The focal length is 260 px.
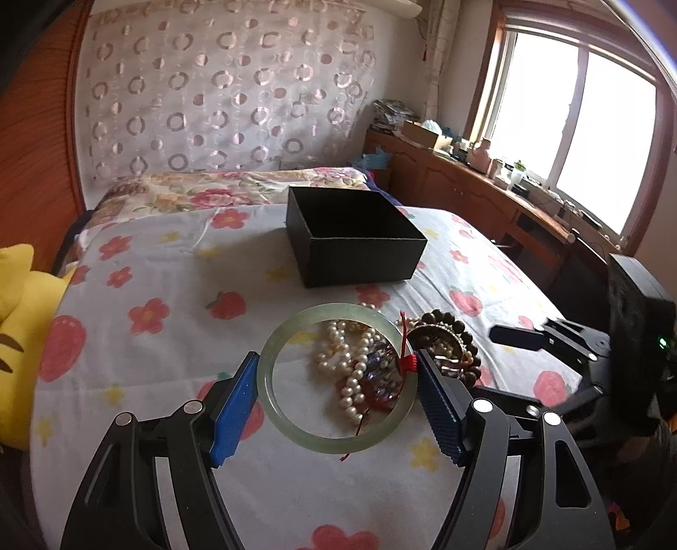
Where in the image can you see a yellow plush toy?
(17, 337)

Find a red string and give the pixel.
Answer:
(408, 362)

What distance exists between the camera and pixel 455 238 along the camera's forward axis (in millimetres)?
422

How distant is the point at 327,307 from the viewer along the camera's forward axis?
12.1 cm

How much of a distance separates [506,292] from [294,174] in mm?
1196

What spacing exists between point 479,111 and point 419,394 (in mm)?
2202

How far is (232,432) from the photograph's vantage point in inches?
2.96

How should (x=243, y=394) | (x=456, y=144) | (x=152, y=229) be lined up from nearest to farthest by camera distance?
(x=243, y=394) < (x=152, y=229) < (x=456, y=144)

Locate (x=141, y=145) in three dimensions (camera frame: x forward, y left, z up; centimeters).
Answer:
(126.4, 142.8, 103.0)

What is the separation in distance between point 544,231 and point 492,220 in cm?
32.7

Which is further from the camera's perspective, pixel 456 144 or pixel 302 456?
pixel 456 144

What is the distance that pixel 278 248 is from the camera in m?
0.298

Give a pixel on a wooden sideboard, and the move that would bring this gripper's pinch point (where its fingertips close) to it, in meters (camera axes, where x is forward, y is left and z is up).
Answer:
[485,198], offset (1.115, -0.838, 0.542)

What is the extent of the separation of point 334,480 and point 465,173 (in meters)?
1.633

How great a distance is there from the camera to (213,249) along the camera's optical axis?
0.905 feet

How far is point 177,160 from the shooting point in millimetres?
1503

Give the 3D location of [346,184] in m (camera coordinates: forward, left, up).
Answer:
(1.239, -0.040, 0.519)

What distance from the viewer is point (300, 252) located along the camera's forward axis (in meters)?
0.260

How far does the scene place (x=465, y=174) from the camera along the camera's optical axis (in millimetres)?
1324

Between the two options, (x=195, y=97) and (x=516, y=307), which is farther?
(x=195, y=97)

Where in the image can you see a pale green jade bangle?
(271,350)
